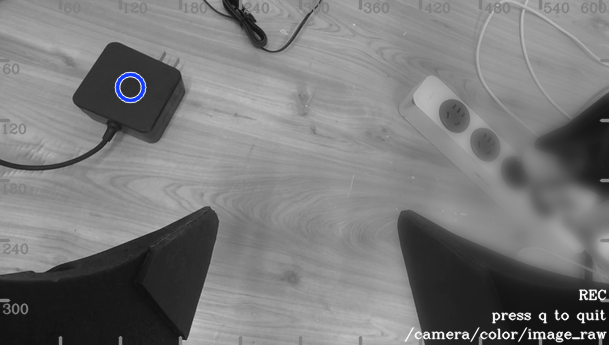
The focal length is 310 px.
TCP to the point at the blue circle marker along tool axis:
12.6 cm.
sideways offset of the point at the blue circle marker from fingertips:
Left 14.4 cm.
